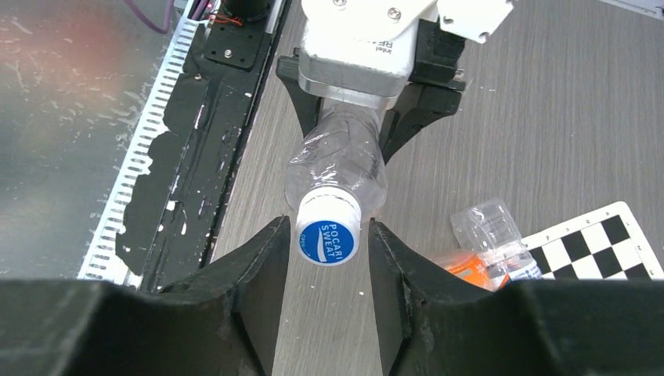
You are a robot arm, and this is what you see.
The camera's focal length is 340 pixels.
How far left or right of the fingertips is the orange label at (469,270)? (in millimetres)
right: 155 mm
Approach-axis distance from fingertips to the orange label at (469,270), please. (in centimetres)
8.8 cm
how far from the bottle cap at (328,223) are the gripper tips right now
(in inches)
0.1 in
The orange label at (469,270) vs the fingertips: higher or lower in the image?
lower
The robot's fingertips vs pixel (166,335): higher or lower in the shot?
higher
